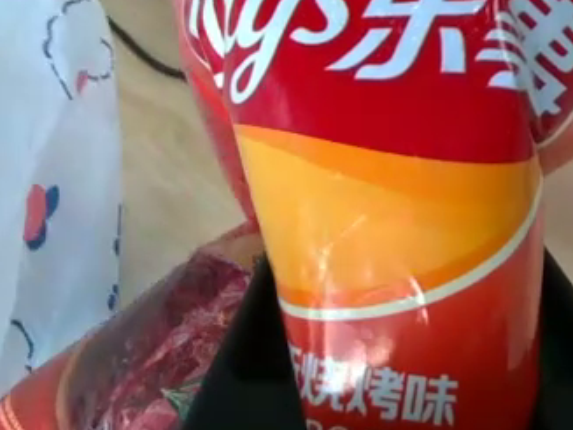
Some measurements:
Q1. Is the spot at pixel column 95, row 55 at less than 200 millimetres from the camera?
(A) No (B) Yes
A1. (A) No

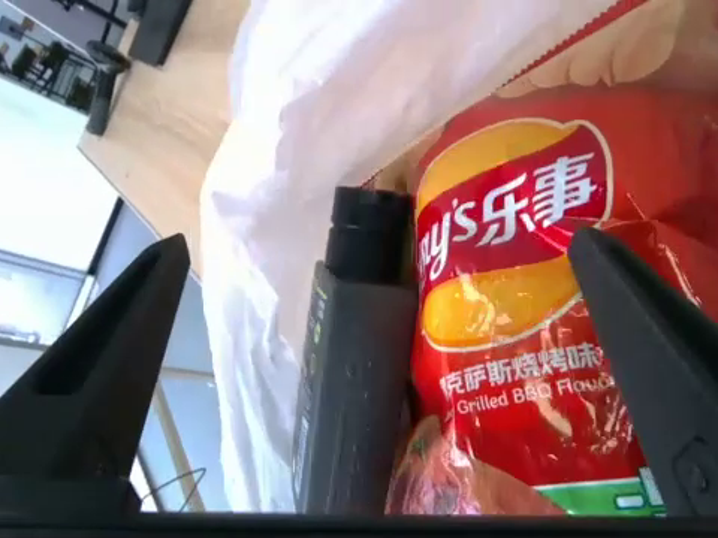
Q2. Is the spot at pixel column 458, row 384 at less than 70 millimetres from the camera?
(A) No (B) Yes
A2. (A) No

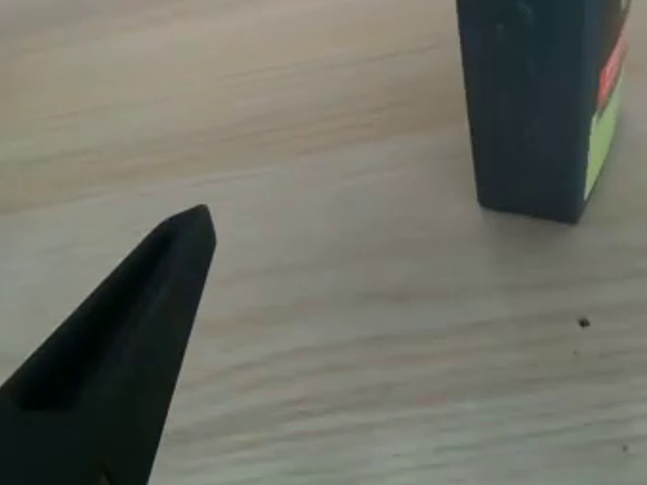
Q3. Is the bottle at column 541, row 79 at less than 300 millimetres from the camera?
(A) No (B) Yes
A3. (B) Yes

